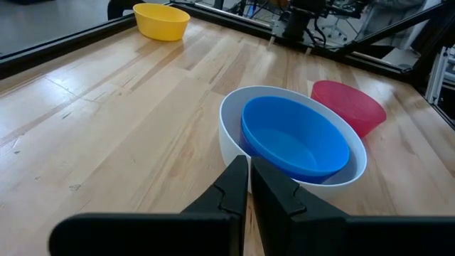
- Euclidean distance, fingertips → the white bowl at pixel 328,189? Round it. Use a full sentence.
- The gap between the jaw tips and the white bowl at pixel 328,189 is about 4 in.
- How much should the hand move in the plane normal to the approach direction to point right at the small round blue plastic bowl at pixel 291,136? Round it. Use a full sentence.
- In gripper coordinates, pointing the fingers straight at the small round blue plastic bowl at pixel 291,136 calls for a shift of 3 in right and 2 in down.
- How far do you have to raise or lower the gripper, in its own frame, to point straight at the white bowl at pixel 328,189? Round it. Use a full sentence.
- The up/down offset of the white bowl at pixel 328,189 from the tool axis, in the gripper frame, is 2 in down.
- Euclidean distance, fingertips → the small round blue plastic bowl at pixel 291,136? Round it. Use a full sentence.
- The gap between the jaw tips and the small round blue plastic bowl at pixel 291,136 is about 8 in.
